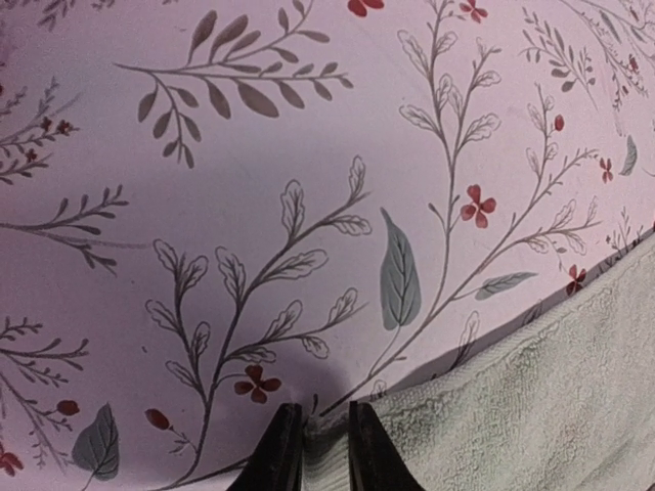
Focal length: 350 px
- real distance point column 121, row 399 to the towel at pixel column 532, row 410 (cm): 14.9
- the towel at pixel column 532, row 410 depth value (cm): 11.3
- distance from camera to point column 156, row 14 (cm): 8.0
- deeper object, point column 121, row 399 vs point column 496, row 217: point column 496, row 217
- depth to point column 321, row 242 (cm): 9.4
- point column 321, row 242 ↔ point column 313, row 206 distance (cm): 1.0
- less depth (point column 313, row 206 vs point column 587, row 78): point column 313, row 206
